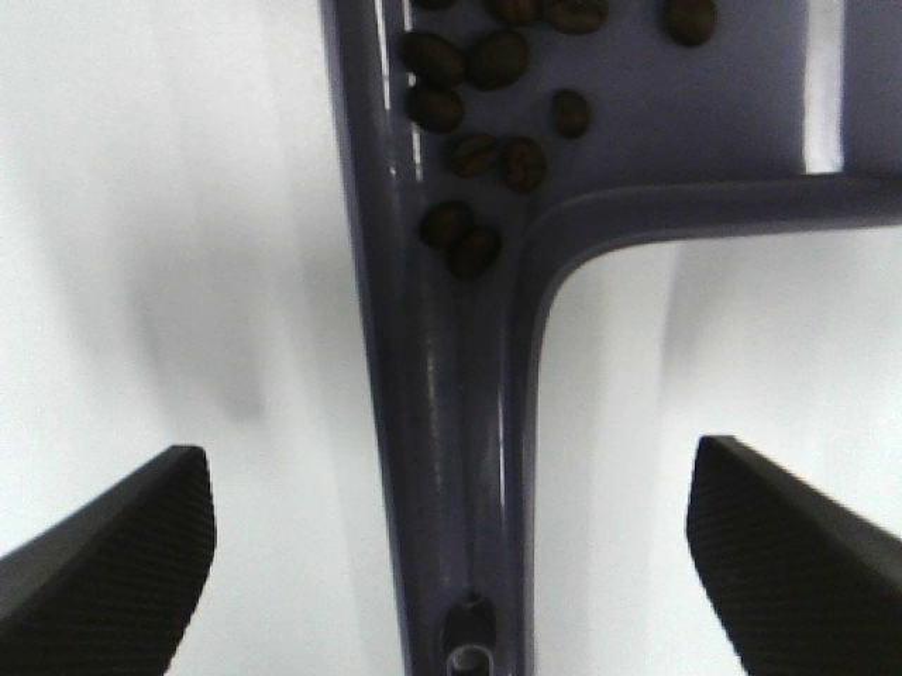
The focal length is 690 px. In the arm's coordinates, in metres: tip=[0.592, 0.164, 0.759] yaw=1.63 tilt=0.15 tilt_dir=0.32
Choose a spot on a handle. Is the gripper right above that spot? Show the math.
Handle: pixel (451, 466)
Where the gripper would land: (439, 362)
Offset right in the picture ~ 0.003 m
Offset up in the picture ~ -0.028 m
Picture right, in the arm's axes = (cos(yaw), sin(yaw)) = (cos(1.63), sin(1.63)) = (-0.059, 0.998)
Picture up, in the arm's axes = (-sin(yaw), cos(yaw)) = (-0.998, -0.059)
Move = offset right * picture right + offset up * picture up = 0.003 * (-0.059, 0.998) + (-0.028) * (-0.998, -0.059) = (0.028, 0.005) m
Target = tip + move = (0.592, 0.164) + (0.028, 0.005) = (0.620, 0.169) m
Distance to move = sqrt(0.028**2 + 0.005**2) = 0.028 m
Lined up (within 0.02 m)? 0.028 >= 0.02, so no
